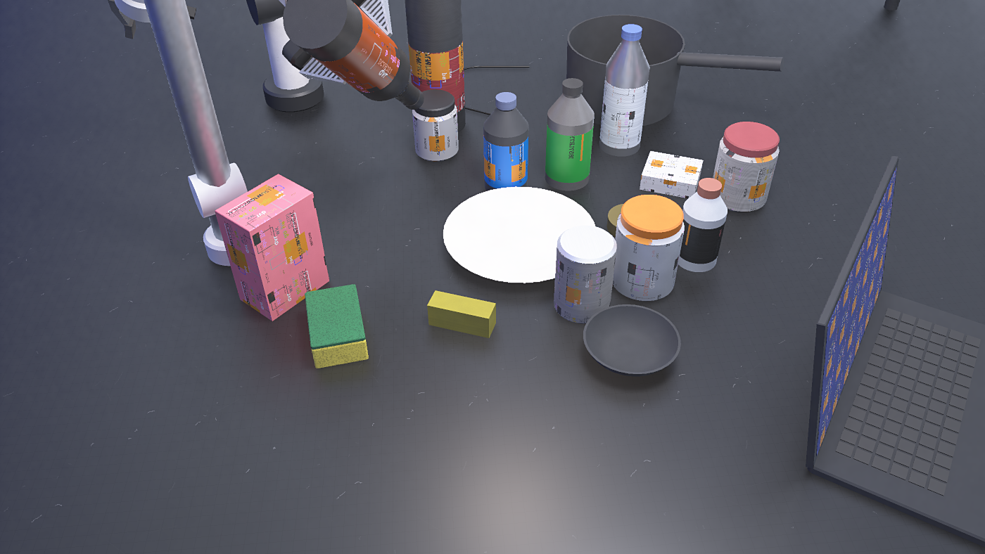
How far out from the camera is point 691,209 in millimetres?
1109

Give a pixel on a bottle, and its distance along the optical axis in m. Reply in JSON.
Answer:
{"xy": [625, 95], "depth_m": 1.302}

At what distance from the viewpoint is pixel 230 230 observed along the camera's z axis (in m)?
1.027

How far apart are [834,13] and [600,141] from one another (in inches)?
29.38

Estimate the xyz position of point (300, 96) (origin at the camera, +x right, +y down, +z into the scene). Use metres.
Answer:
(-0.337, -0.317, 1.472)

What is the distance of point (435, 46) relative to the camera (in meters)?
1.314

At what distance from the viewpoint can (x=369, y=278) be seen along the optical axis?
1.157 metres

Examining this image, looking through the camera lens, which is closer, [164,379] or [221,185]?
[164,379]

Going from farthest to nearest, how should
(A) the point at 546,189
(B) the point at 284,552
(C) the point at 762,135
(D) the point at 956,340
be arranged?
(A) the point at 546,189 → (C) the point at 762,135 → (D) the point at 956,340 → (B) the point at 284,552

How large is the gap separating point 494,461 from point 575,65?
761mm

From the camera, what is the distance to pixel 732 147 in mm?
1201

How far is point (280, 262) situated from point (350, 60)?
27.6cm

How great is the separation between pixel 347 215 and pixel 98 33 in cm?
86.5

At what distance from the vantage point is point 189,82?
1.013m

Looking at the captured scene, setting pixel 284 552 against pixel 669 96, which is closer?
pixel 284 552

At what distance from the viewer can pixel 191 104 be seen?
103.0cm

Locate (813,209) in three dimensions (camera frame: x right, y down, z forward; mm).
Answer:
(484, -101, 1263)

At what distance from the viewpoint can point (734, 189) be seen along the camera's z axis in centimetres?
123.2

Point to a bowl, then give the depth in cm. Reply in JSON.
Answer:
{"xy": [632, 339], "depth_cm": 105.8}
